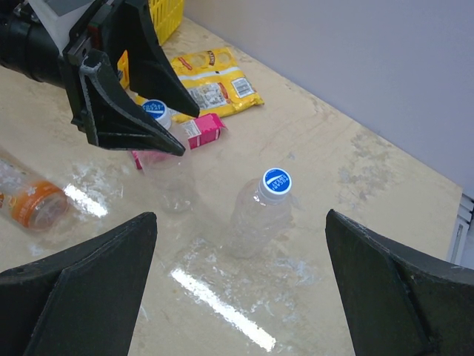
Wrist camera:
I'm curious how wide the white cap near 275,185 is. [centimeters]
Close to 2.9 cm.
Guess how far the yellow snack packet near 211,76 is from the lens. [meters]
0.581 m from the camera.
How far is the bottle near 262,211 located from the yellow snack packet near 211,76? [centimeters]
Roughly 37.3 cm in a straight line.
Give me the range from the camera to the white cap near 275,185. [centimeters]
28.1 cm, roughly.
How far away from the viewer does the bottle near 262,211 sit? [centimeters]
It's about 31.0 cm away.
